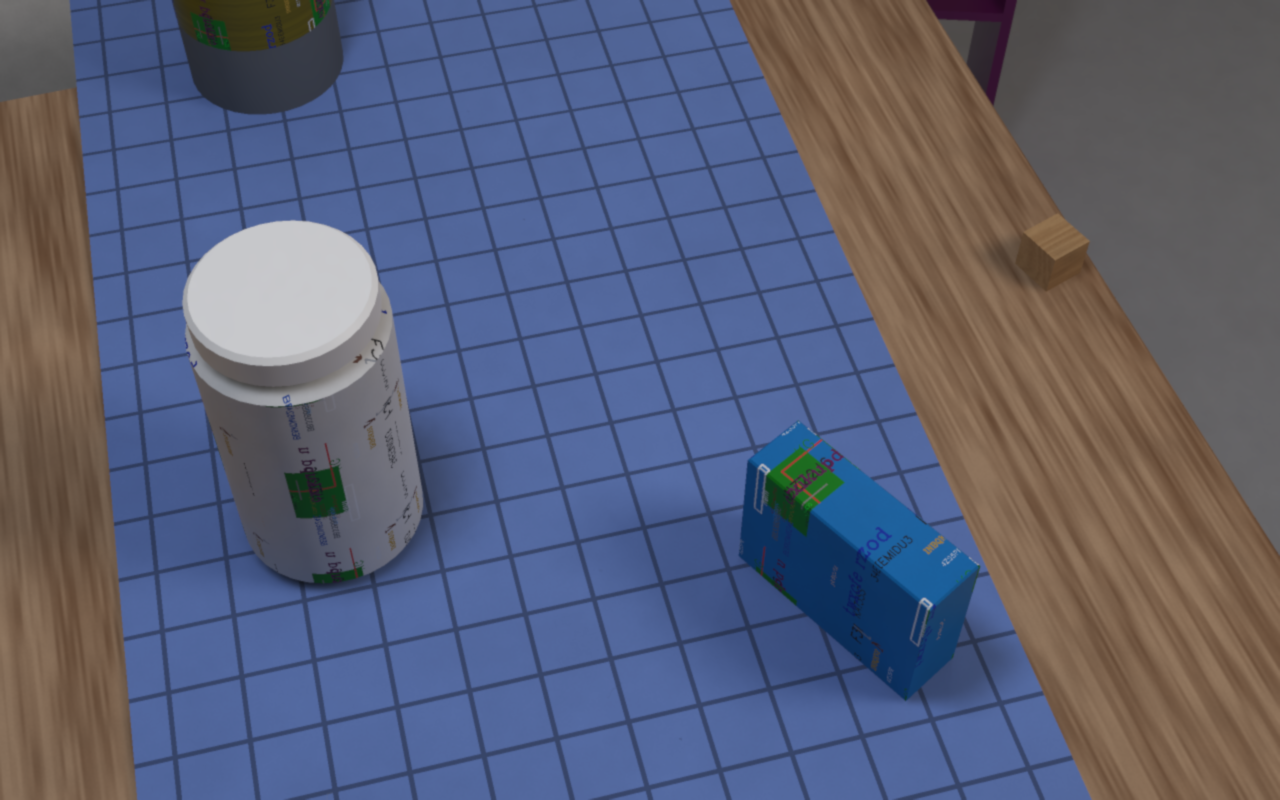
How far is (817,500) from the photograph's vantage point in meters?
0.615

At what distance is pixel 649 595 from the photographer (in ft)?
2.191

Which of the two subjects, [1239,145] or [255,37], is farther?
[1239,145]

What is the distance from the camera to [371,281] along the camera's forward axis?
58.3 centimetres

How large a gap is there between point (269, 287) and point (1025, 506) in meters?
0.318

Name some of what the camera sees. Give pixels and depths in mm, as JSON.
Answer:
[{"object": "jar", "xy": [305, 398], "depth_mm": 575}, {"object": "box", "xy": [855, 559], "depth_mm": 607}]

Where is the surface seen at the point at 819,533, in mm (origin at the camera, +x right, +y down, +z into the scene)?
(65, 48, 617)

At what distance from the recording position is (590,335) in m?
0.750

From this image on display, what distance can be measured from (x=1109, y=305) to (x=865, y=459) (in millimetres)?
146

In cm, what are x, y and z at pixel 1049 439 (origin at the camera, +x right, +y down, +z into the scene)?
(17.3, 1.7, 71.9)

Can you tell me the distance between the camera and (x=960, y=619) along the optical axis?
624mm

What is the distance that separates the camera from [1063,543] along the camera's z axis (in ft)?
2.254

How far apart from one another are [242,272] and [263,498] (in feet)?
0.291

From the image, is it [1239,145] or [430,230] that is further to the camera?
[1239,145]

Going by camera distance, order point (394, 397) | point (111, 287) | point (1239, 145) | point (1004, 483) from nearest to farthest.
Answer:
point (394, 397)
point (1004, 483)
point (111, 287)
point (1239, 145)

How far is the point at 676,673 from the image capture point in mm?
647

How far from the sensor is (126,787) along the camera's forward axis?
620mm

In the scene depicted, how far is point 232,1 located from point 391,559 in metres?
0.283
